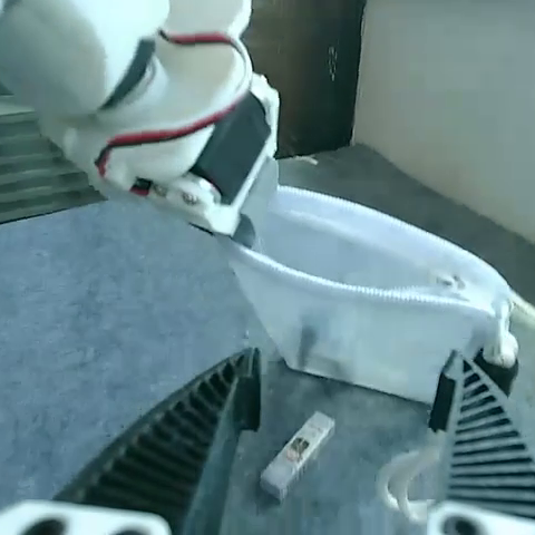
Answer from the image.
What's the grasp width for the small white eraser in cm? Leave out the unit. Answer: 1.7
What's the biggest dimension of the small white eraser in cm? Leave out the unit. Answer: 6.0
